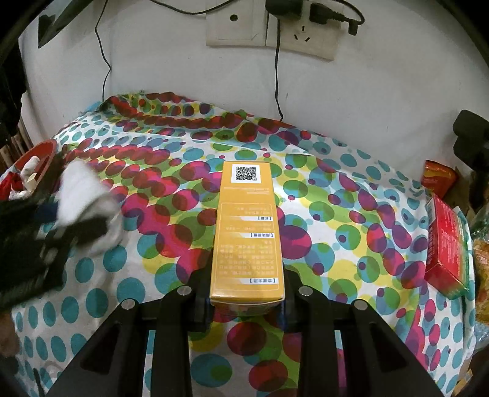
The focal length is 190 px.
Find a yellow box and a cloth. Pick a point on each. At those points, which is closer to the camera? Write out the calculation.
Yellow box: pixel (247, 238), depth ≈ 8.3 cm
Cloth: pixel (351, 213), depth ≈ 15.5 cm
Compare the depths: 8.3 < 15.5
Closer to the camera: yellow box
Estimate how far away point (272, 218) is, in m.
0.090
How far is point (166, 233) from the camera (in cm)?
13.8
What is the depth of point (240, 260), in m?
0.076
